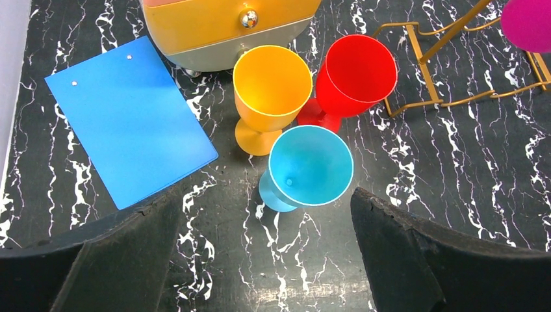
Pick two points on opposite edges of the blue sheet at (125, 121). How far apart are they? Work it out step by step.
True size ≈ 16.0 cm
Endpoints: (83, 146), (179, 91)
Apparent size = √((179 − 83)² + (146 − 91)²) = 111 px
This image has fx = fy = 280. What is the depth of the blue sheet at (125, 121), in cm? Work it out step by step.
Distance from the camera = focal length × true size / apparent size = 280 × 16.0 / 111 = 40.4 cm
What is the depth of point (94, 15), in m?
0.462
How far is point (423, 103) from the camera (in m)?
0.443
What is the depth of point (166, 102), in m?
0.434
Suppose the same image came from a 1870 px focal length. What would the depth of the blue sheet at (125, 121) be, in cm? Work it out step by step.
Distance from the camera = focal length × true size / apparent size = 1870 × 16.0 / 111 = 269.5 cm
